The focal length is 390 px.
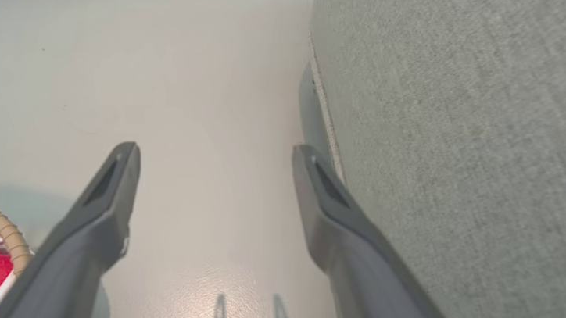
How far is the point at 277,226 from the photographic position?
0.39 m

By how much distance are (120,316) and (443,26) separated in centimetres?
33.1

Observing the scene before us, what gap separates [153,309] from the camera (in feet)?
1.12

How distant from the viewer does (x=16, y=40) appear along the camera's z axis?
0.45 metres

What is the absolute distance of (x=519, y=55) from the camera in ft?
0.43

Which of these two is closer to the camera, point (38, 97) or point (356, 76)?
point (356, 76)

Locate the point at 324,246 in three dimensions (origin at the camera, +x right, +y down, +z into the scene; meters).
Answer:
(0.008, 0.019, 0.089)

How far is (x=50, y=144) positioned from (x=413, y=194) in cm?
37.7

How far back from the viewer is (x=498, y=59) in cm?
13.8

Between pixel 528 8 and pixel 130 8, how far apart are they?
48.3 cm

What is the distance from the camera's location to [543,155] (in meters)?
0.12

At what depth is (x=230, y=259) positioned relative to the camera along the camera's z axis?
0.37 metres

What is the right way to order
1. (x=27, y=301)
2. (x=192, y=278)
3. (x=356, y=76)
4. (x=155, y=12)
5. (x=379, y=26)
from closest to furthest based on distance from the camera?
(x=27, y=301)
(x=379, y=26)
(x=356, y=76)
(x=192, y=278)
(x=155, y=12)

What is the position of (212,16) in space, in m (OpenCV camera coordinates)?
(-0.092, -0.190, 0.493)

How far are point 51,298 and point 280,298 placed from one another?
12.49 inches

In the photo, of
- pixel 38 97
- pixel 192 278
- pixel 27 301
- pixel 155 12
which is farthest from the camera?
pixel 155 12

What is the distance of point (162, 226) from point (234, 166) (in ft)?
0.32

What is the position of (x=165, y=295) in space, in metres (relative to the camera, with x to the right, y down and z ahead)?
(-0.106, 0.125, 0.346)

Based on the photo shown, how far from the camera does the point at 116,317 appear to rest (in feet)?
1.09

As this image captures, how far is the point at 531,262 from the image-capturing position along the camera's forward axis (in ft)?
0.42

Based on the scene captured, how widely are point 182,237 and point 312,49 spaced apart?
0.697 ft

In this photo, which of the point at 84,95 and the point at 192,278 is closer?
the point at 192,278

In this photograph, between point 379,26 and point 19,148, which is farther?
point 19,148
